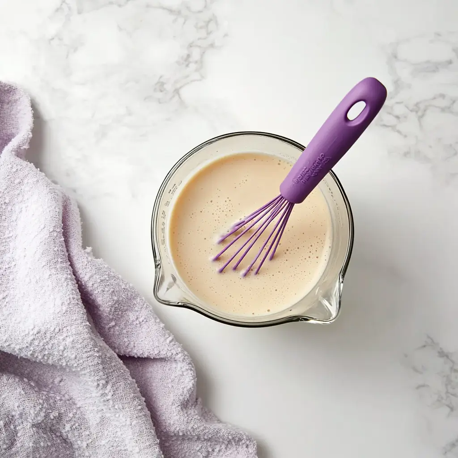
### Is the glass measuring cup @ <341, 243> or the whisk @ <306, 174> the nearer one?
The whisk.

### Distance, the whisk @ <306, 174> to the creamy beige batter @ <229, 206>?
~9.8 cm.

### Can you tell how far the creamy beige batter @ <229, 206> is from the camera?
~50.0 cm.

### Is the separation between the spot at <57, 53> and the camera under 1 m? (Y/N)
Y.

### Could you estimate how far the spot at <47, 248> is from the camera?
~49.8 cm.

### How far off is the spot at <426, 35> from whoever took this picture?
~54.0 cm.

